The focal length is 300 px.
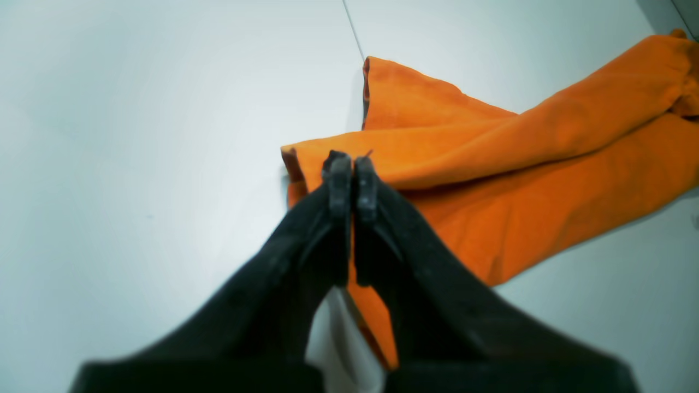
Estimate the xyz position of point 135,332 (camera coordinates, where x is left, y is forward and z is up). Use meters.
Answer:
(0.115, 0.154, -0.069)

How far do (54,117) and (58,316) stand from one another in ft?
0.37

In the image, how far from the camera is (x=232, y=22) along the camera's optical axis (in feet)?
0.69

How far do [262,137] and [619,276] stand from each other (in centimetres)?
28.4

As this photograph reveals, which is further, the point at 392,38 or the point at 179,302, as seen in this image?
the point at 392,38

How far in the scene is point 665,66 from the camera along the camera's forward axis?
0.29 meters

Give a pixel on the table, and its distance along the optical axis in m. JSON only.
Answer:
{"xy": [136, 136], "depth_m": 0.178}

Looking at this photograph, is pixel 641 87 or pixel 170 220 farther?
pixel 641 87

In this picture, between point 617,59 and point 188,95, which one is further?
point 617,59

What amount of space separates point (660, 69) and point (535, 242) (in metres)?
0.24

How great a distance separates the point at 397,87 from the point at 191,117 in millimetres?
144

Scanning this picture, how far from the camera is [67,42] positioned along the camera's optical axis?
0.601 ft

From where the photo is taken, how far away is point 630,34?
0.31 metres

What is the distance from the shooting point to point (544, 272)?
0.698 feet

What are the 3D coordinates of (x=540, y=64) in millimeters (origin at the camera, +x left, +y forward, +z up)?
(-167, 266, 122)

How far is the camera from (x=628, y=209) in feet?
0.78

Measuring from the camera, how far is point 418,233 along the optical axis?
75 mm

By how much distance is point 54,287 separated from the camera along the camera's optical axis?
0.494 ft

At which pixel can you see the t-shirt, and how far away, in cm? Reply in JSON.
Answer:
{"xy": [519, 164], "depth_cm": 21.5}
